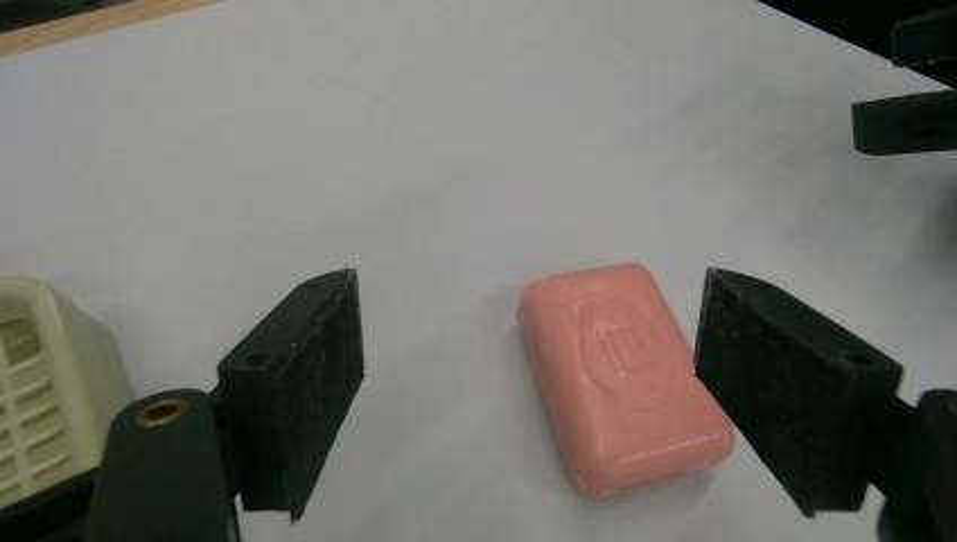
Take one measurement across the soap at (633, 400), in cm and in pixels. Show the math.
Actual size ≈ 7.5 cm
Endpoints: (590, 270), (660, 480)
Size in the image = √((660 − 590)² + (480 − 270)²) = 221 px
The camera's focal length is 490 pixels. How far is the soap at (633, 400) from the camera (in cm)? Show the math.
Distance = focal length × actual size ÷ size in the image = 490 × 7.5 ÷ 221 = 16.6 cm
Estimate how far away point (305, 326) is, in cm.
7.8
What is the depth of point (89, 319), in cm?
17.3
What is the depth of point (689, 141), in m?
0.279
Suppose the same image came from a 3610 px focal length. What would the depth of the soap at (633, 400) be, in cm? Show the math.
Distance = focal length × actual size ÷ size in the image = 3610 × 7.5 ÷ 221 = 122.5 cm
